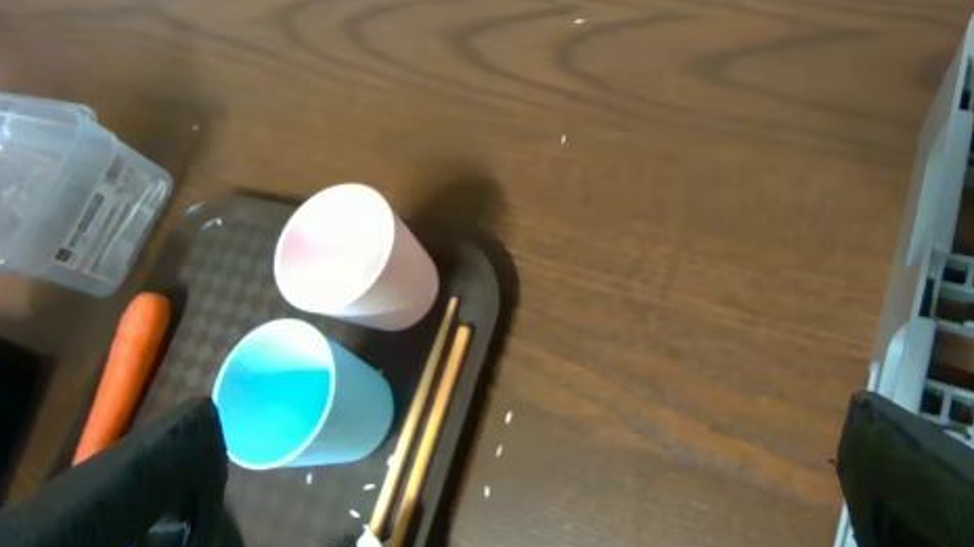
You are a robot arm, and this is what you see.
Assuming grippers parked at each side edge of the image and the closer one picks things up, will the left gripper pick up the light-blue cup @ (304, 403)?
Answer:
Yes.
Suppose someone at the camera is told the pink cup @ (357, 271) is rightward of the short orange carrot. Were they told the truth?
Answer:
Yes.
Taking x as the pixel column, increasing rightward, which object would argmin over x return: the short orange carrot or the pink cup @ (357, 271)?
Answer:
The short orange carrot.
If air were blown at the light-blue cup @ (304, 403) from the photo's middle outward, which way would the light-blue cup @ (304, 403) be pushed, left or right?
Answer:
Left.
